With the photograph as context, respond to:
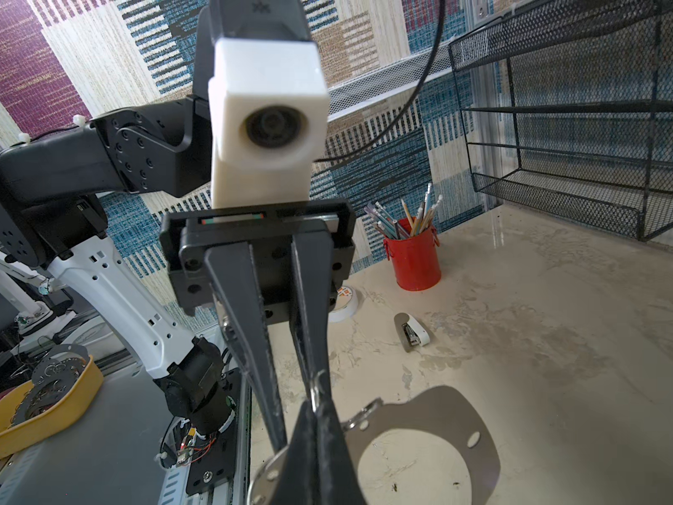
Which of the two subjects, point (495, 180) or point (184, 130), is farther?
point (495, 180)

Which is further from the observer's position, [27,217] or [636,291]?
[636,291]

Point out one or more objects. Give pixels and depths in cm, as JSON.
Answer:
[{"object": "small stapler", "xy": [412, 329], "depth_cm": 48.5}]

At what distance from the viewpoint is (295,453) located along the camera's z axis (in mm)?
68

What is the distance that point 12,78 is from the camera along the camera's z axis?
1.566 feet

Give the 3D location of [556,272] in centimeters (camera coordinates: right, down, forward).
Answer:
(37.7, 3.2, 51.9)

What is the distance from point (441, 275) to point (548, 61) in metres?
0.421

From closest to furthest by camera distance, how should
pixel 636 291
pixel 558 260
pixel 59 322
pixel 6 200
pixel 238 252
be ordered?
1. pixel 238 252
2. pixel 6 200
3. pixel 636 291
4. pixel 558 260
5. pixel 59 322

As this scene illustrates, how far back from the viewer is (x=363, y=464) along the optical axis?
1.173 ft

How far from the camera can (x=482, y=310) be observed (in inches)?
19.75

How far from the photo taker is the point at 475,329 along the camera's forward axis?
1.551 feet

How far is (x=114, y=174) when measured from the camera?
0.254m

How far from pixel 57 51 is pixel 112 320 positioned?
496 mm

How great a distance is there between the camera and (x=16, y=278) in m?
0.951

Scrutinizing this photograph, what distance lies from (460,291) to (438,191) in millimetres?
326

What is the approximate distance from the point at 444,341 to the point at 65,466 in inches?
28.42

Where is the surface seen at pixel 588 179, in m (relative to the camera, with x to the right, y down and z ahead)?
(0.472, -0.129, 0.569)

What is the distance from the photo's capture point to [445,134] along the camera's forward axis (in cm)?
73.7
